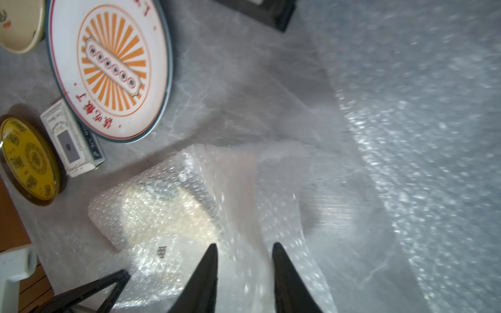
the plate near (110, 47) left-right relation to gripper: left
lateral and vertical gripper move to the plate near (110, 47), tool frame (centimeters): left by 16.4, then up by 10.0
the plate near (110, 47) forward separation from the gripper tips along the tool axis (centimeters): 17.6
